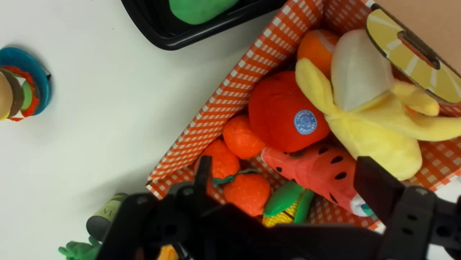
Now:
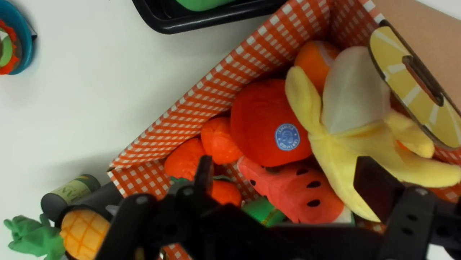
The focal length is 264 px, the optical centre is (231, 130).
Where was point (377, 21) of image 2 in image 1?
[368, 6]
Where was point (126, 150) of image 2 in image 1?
[161, 162]
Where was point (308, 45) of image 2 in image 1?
[308, 36]
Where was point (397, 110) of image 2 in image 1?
[400, 79]
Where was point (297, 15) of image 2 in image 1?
[295, 12]
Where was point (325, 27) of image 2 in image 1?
[320, 16]
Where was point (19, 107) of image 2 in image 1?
[46, 143]
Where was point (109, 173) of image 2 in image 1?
[148, 186]
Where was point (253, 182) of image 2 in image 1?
[279, 169]
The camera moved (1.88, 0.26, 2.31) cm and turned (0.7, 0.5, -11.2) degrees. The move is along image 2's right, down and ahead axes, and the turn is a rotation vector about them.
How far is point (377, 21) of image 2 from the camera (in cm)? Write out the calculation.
Same point in image 1: (368, 6)
Lens distortion: small
Corrected for the turn = (368, 6) rotated by (-0.7, -0.5, 11.2) degrees = (385, 39)
Parallax in y = 39 − 21 = 18 px
Pixels from centre = 39 − 130 = -91 px
Depth = (focal length × move down − pixels from centre × move ahead) ÷ parallax = (264 × 0.26 − (-91) × 2.31) ÷ 18 = (68.64 − (-210.21)) ÷ 18 = 278.85 ÷ 18 = 15.5 cm
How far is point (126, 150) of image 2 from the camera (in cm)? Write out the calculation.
Same point in image 1: (161, 162)
Lens distortion: small
Corrected for the turn = (161, 162) rotated by (-0.7, -0.5, 11.2) degrees = (153, 151)
Parallax in x = 153 − 126 = 27 px
Pixels from centre = 153 − 231 = -78 px
Depth = (focal length × move right − pixels from centre × move ahead) ÷ parallax = (264 × 1.88 − (-78) × 2.31) ÷ 27 = (496.32 − (-180.18)) ÷ 27 = 676.5 ÷ 27 = 25.1 cm
